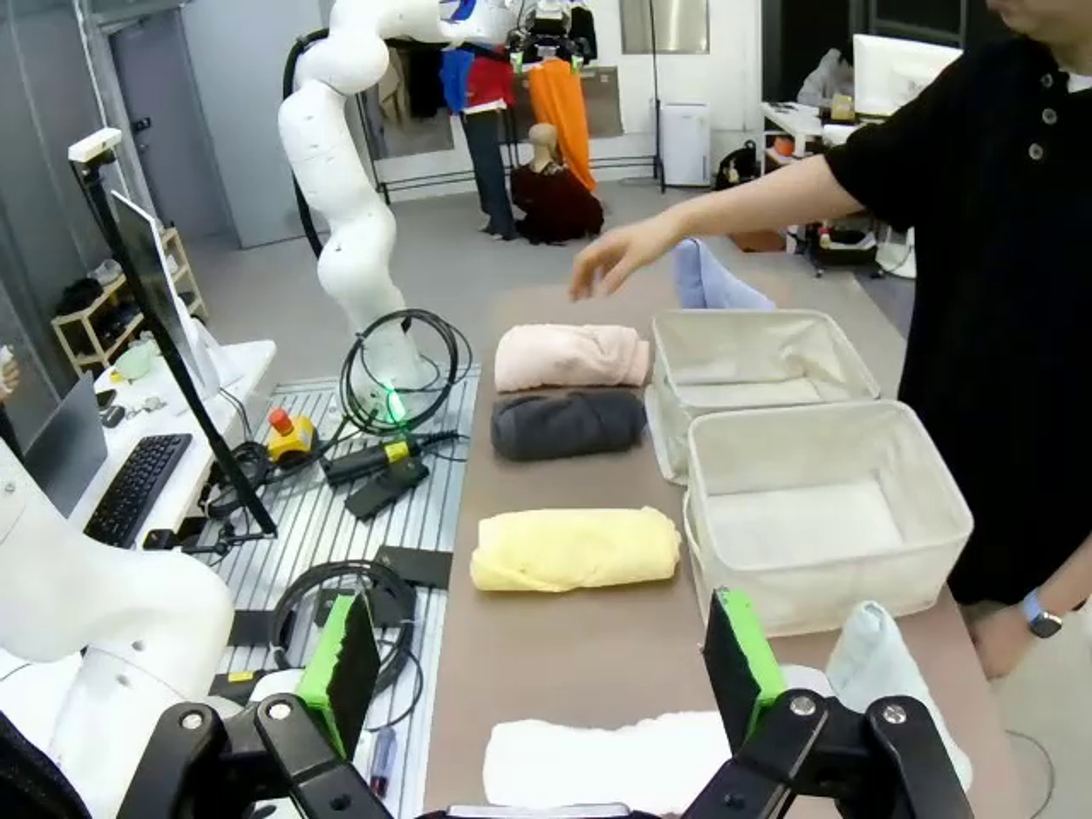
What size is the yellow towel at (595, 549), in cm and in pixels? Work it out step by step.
True span ~ 22.2 cm
Edge pixels: (472, 553), (677, 547)
Span in pixels = sqrt((677 - 472)**2 + (553 - 547)**2) = 205 px
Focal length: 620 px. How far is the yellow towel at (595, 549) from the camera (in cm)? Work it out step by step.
Distance = focal length * true span / span in pixels = 620 * 22.2 / 205 = 67.1 cm
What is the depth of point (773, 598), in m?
0.550
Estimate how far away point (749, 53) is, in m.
3.232
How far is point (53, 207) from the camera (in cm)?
235.1
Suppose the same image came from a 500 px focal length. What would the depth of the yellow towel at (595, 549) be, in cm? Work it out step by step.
Distance = focal length * true span / span in pixels = 500 * 22.2 / 205 = 54.1 cm
